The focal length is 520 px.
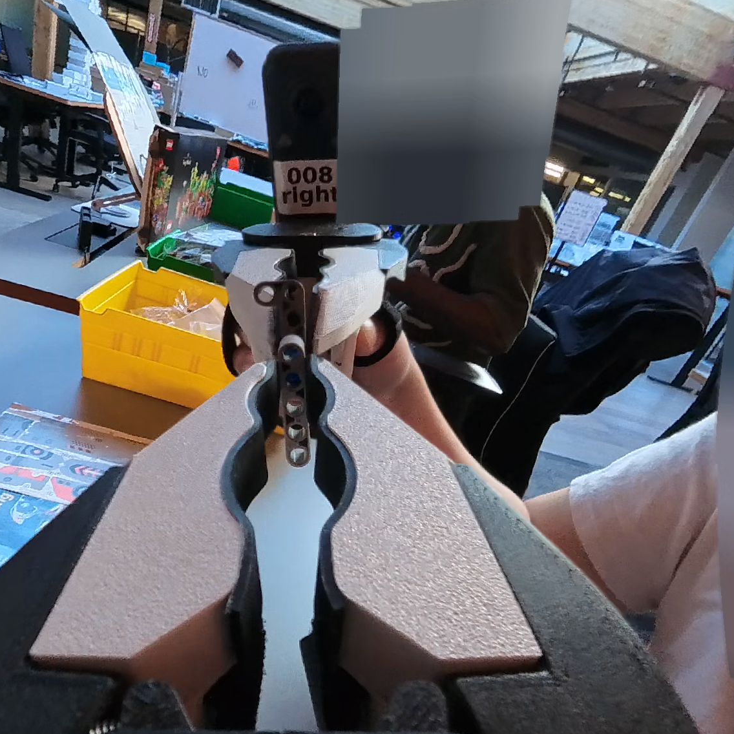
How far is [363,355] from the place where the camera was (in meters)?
0.228

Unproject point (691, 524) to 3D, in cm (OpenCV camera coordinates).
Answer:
(21.6, 10.9, 37.7)

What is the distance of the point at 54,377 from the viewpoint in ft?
1.888

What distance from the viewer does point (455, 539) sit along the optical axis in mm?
80

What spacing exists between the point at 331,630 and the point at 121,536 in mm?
35

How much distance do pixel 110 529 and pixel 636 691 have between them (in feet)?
0.242

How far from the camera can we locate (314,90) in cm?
26.1

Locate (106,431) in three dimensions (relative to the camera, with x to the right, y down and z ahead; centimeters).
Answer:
(-28.0, 7.0, 52.2)

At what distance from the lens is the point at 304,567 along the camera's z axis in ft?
1.489

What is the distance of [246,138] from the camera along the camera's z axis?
3778 millimetres

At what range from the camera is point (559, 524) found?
1.397 ft

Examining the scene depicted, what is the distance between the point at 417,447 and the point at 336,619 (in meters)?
0.040

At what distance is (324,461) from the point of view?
104 mm

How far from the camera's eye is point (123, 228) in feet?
4.165

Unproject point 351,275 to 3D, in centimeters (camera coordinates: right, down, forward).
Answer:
(-0.7, -3.3, 19.8)
